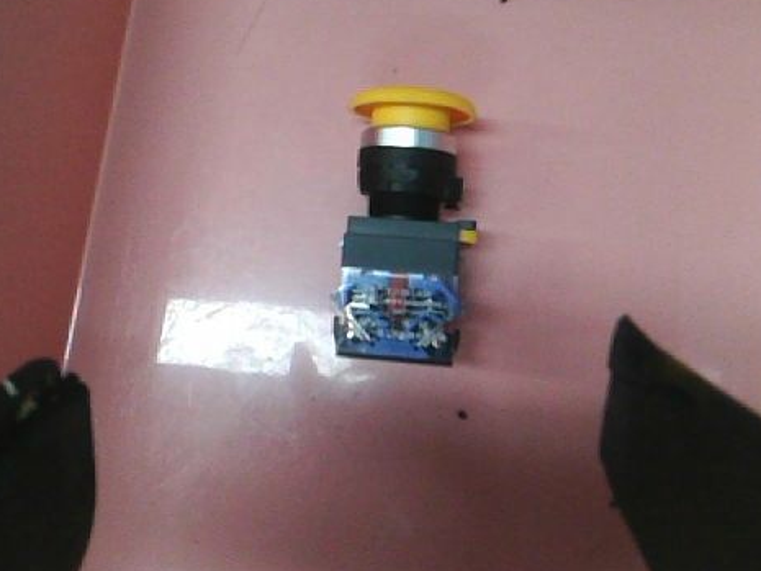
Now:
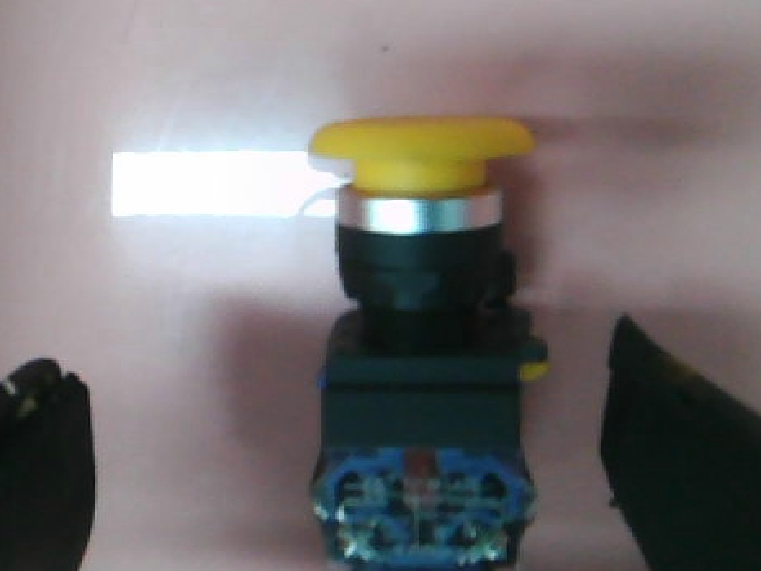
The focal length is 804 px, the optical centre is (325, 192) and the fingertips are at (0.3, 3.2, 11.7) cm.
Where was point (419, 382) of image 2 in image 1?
[401, 232]
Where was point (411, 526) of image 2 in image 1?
[389, 318]
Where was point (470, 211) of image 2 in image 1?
[440, 140]
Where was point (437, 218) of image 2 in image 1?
[420, 139]
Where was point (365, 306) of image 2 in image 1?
[372, 195]
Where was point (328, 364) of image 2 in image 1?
[348, 226]
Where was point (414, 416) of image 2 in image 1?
[396, 251]
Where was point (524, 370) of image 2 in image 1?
[463, 234]
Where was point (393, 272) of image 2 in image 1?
[392, 168]
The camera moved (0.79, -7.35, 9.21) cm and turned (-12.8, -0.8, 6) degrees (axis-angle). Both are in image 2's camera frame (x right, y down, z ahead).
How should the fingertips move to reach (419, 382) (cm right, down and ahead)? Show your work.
In image 1: (401, 232)
Lens distortion: small
Corrected for the turn = (401, 232) rotated by (12.8, 0.8, -6) degrees = (408, 42)
Shift in y = 42 - 382 = -340 px
Pixels from centre = 42 - 192 = -150 px
Depth = (focal length * move down - pixels from centre * move ahead) / shift = (804 * (-7.35) - (-150) * 9.21) / (-340) = (-5909.4 - (-1381.5)) / (-340) = -4527.9 / (-340) = 13.3 cm
Right of the camera = (x - centre x) * depth / focal length = (419 - 325) * 13.3 / 804 = 1.6 cm
Down from the camera = (y - centre y) * depth / focal length = (382 - 192) * 13.3 / 804 = 3.1 cm
Offset = (right, down, depth) - fingertips = (1.6, 3.1, 13.3) - (0.3, 3.2, 11.7) = (1.3, -0.1, 1.6) cm
Would the fingertips close on that exact spot? no
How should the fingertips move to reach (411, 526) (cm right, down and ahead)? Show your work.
In image 1: (389, 318)
Lens distortion: small
Corrected for the turn = (389, 318) rotated by (12.8, 0.8, -6) degrees = (403, 130)
Shift in y = 130 - 526 = -396 px
Pixels from centre = 130 - 192 = -62 px
Depth = (focal length * move down - pixels from centre * move ahead) / shift = (804 * (-7.35) - (-62) * 9.21) / (-396) = (-5909.4 - (-571.02)) / (-396) = -5338.38 / (-396) = 13.5 cm
Right of the camera = (x - centre x) * depth / focal length = (411 - 325) * 13.5 / 804 = 1.4 cm
Down from the camera = (y - centre y) * depth / focal length = (526 - 192) * 13.5 / 804 = 5.6 cm
Offset = (right, down, depth) - fingertips = (1.4, 5.6, 13.5) - (0.3, 3.2, 11.7) = (1.1, 2.4, 1.8) cm
Would the fingertips close on that exact spot? no
